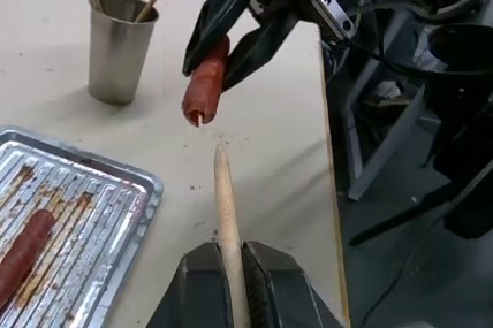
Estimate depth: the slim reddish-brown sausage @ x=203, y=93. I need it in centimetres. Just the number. 21.6
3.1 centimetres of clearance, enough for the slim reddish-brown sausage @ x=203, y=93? yes
